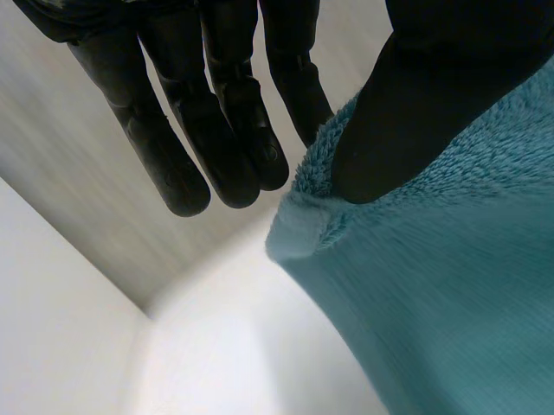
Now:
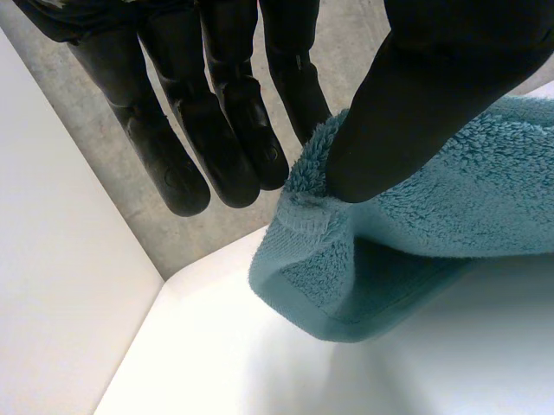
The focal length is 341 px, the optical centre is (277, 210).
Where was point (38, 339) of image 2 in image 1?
out of view
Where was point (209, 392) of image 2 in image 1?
out of view
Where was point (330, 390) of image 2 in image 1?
out of view
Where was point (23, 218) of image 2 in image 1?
out of view
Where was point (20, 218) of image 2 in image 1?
out of view
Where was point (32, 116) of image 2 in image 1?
out of view
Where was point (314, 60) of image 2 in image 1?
hidden
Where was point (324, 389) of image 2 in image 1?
out of view
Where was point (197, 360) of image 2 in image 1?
out of view
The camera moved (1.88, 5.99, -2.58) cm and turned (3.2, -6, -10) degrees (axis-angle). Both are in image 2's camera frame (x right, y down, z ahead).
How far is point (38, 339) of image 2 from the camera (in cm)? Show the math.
Match in image 1: out of view, so can't triangulate
Depth by eye ≈ 32.7 cm
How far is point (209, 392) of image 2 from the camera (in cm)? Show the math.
Match in image 1: out of view, so can't triangulate
Depth by eye ≈ 27.4 cm
